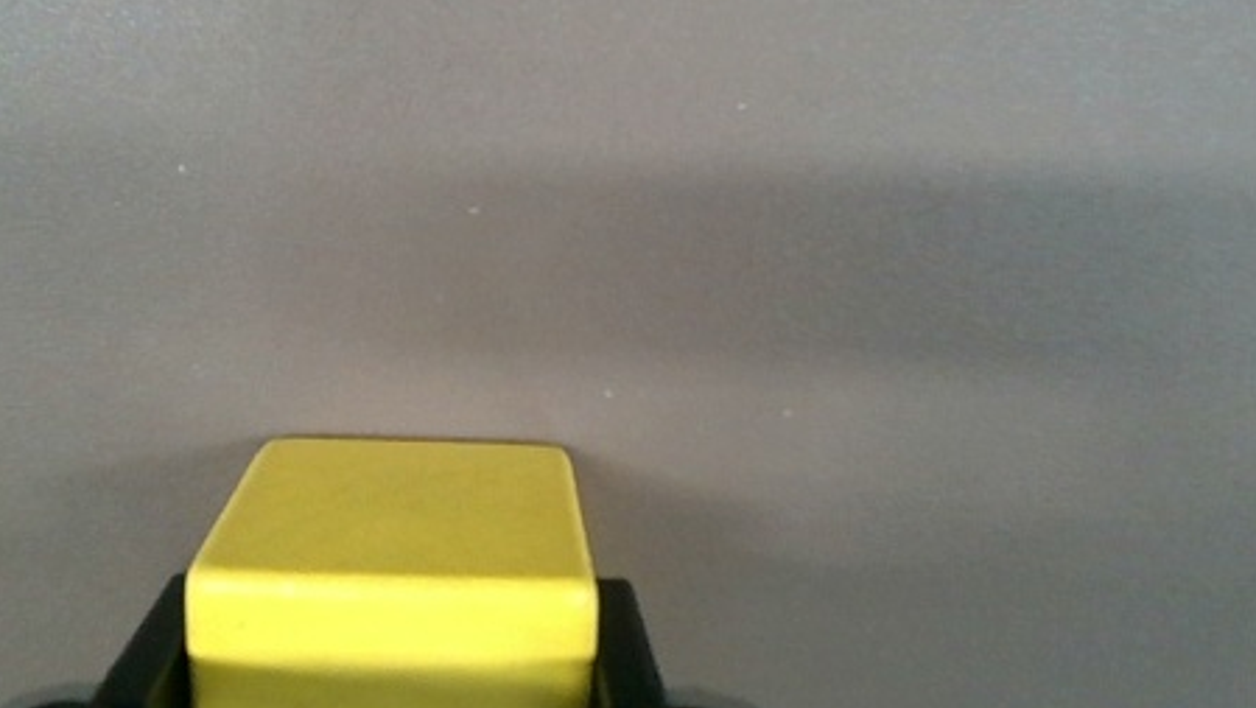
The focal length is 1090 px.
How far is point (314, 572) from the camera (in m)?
0.130
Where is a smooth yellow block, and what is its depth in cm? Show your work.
Pixel: (390, 591)
Endpoints: (194, 675), (588, 675)
Apparent size = 588 - 194 = 394 px
Real size ≈ 4.7 cm
Distance from the camera = focal length × real size / apparent size = 1090 × 4.7 / 394 = 13.0 cm
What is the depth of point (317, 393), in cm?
17.3
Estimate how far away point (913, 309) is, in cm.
16.9
